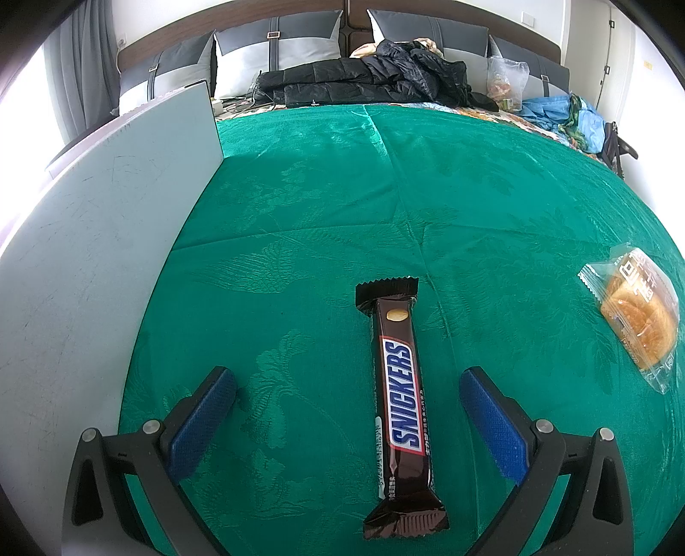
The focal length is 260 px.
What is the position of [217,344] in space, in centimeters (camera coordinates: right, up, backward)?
(-6.4, -2.6, -11.7)

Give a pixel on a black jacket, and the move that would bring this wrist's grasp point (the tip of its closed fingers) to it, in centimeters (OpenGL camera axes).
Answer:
(377, 81), offset (10.0, 72.2, -51.8)

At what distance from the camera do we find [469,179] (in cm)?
21.2

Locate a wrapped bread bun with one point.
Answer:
[638,312]

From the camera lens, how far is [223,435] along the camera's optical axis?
0.091 m

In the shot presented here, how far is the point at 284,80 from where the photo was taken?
2.031 feet

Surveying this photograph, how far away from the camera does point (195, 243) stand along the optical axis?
160 millimetres

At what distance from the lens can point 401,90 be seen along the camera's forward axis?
658 millimetres

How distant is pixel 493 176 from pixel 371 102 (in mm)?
599

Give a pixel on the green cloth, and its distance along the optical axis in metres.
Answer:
[385,193], 0.191 metres

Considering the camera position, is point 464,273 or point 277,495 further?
point 464,273

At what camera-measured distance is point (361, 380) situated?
0.355 feet

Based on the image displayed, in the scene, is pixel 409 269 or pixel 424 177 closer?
pixel 409 269

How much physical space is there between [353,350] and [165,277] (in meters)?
0.128

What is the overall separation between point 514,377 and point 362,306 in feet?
0.275

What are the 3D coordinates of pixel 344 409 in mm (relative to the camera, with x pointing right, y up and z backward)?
(-1, -48, -100)

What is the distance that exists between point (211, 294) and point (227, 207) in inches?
3.36

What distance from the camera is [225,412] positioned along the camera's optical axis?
9.0 cm

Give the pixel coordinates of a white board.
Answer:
(99,265)

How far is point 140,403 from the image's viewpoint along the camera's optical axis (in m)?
0.094

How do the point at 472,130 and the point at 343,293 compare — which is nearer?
the point at 343,293

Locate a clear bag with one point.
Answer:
[505, 81]
